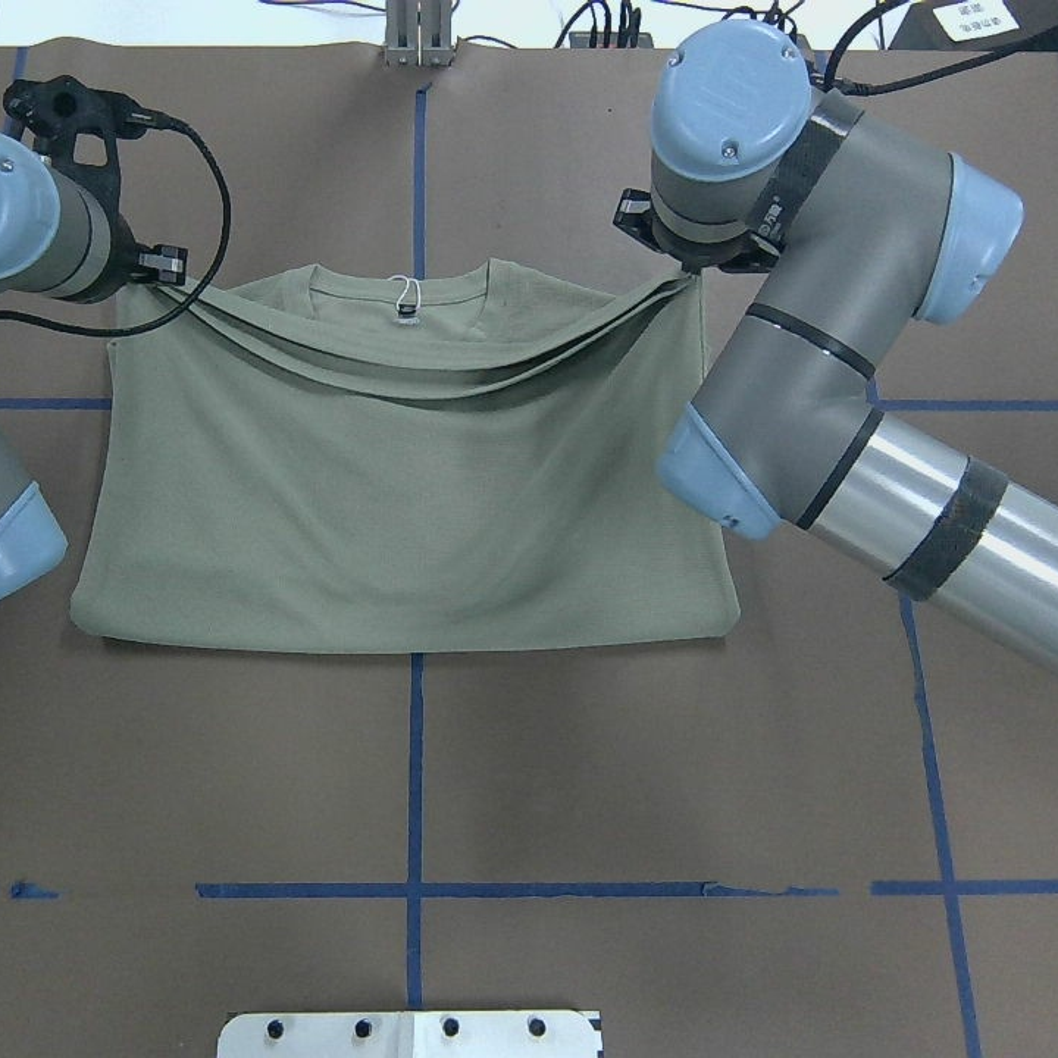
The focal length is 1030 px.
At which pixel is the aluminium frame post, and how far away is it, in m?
(418, 33), 0.990 m
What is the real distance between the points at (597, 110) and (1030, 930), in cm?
80.9
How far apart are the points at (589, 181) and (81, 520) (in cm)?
56.3
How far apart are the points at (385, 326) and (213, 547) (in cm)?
24.9
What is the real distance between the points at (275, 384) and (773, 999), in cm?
61.6
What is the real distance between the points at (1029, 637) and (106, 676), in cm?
63.8
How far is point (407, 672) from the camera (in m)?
0.816
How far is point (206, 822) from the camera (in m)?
0.773
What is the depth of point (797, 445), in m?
0.531
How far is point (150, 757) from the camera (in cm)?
79.2
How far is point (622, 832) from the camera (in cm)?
77.2
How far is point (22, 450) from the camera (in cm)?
87.9
